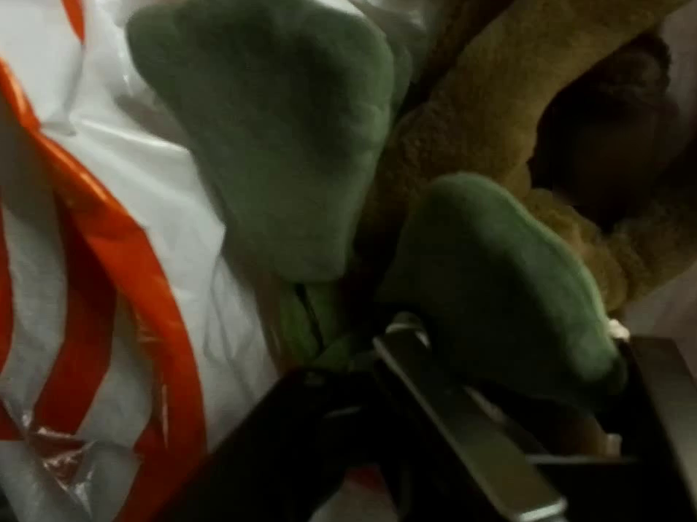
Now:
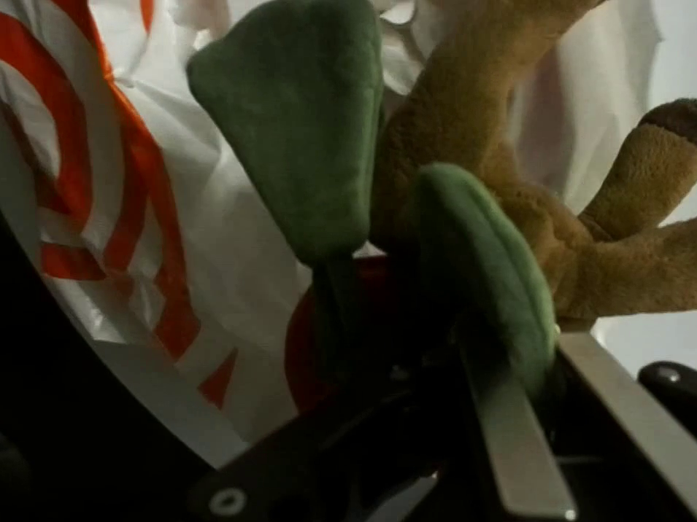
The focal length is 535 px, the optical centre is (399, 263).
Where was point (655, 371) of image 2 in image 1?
on the gripper
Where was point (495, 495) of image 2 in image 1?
on the gripper
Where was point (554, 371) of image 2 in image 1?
on the gripper
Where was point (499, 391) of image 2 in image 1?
on the gripper
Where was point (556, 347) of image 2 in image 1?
on the gripper
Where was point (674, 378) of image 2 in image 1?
on the gripper
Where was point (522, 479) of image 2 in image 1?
on the gripper
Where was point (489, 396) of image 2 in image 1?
on the gripper
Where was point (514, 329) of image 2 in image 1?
on the gripper
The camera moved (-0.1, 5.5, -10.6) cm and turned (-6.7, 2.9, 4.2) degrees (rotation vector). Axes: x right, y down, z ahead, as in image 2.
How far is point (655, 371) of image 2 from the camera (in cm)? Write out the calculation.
Match in image 1: it moves with the camera, so can't triangulate
Depth by eye ≈ 12.4 cm
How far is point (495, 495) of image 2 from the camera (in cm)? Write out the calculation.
Match in image 1: it moves with the camera, so can't triangulate
Depth by eye ≈ 7.7 cm
